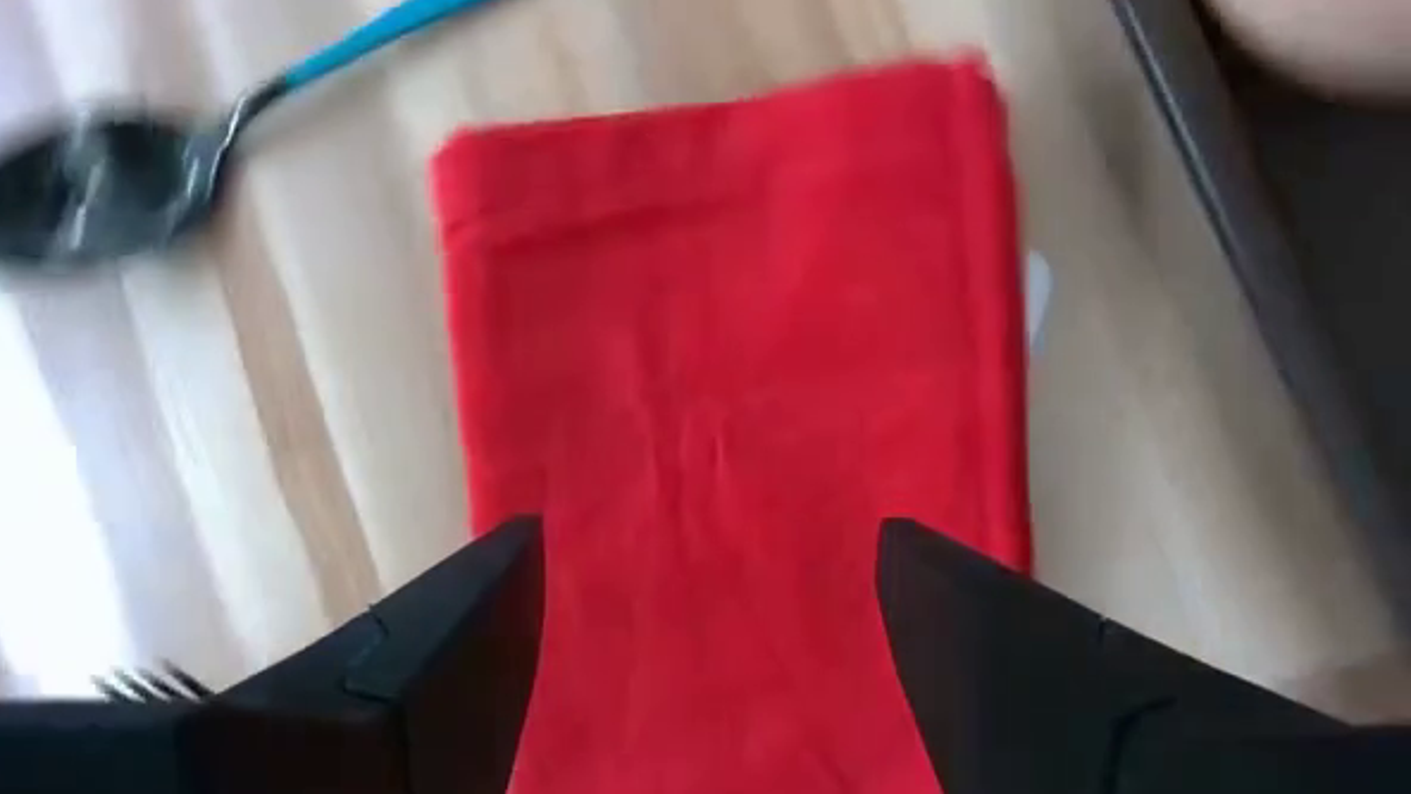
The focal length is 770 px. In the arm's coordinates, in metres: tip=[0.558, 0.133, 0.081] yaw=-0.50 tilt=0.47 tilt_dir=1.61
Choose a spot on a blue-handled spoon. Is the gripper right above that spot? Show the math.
Blue-handled spoon: at (101, 191)
Spot straight below the gripper: (770, 527)
Error right in the image ≈ -0.152 m
Error up in the image ≈ 0.078 m
Image right, in the arm's axes = (cos(yaw), sin(yaw)) = (cos(-0.50), sin(-0.50)) = (0.878, -0.479)
Image up, in the arm's axes = (-sin(yaw), cos(yaw)) = (0.479, 0.878)
Move = error right × image right + error up × image up = -0.152 × (0.878, -0.479) + 0.078 × (0.479, 0.878) = (-0.096, 0.141) m
Goal = tip + move = (0.558, 0.133) + (-0.096, 0.141) = (0.462, 0.274) m
Length of the move = √((-0.096)² + 0.141²) = 0.171 m
Lined up (within 0.02 m)? 0.171 ≥ 0.02, so no
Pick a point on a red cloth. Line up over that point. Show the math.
Red cloth: at (735, 308)
Spot straight below the gripper: (770, 527)
Error right in the image ≈ -0.007 m
Error up in the image ≈ 0.045 m
Image right, in the arm's axes = (cos(yaw), sin(yaw)) = (cos(-0.50), sin(-0.50)) = (0.878, -0.479)
Image up, in the arm's axes = (-sin(yaw), cos(yaw)) = (0.479, 0.878)
Move = error right × image right + error up × image up = -0.007 × (0.878, -0.479) + 0.045 × (0.479, 0.878) = (0.015, 0.043) m
Goal = tip + move = (0.558, 0.133) + (0.015, 0.043) = (0.573, 0.176) m
Length of the move = √(0.015² + 0.043²) = 0.046 m
Lined up before moving (within 0.02 m)? 0.046 ≥ 0.02, so no
